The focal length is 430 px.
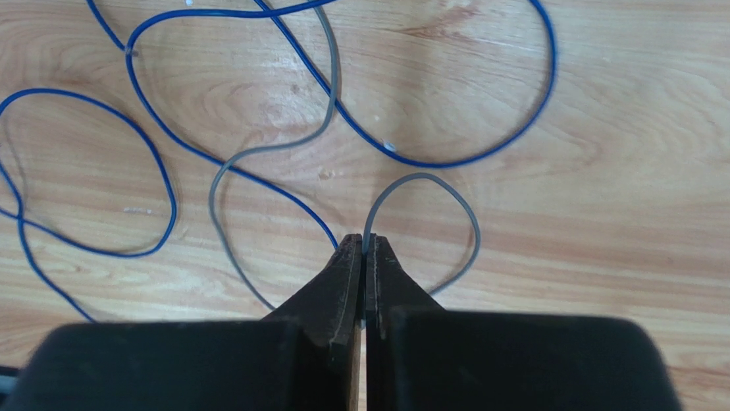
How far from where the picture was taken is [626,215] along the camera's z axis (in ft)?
0.519

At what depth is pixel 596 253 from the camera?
0.550 ft

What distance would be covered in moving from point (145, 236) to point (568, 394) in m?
0.190

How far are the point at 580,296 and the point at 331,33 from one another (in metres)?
0.145

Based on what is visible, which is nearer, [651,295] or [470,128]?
[470,128]

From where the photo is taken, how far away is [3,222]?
0.190m

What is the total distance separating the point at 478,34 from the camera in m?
0.133

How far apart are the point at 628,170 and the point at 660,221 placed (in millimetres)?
26

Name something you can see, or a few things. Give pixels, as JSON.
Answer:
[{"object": "grey cable", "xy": [334, 69]}, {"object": "blue cable", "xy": [442, 165]}]

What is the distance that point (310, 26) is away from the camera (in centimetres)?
13.6

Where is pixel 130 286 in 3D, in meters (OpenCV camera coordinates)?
(-0.112, 0.038, 0.201)

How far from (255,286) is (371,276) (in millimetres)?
105

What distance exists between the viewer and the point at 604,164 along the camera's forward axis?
0.150 meters

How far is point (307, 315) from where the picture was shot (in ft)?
0.262

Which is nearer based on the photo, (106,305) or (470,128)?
(470,128)

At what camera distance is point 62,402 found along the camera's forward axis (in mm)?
31

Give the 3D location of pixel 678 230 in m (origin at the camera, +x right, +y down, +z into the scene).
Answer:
(0.119, 0.010, 0.159)

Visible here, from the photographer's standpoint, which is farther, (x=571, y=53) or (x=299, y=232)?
(x=299, y=232)
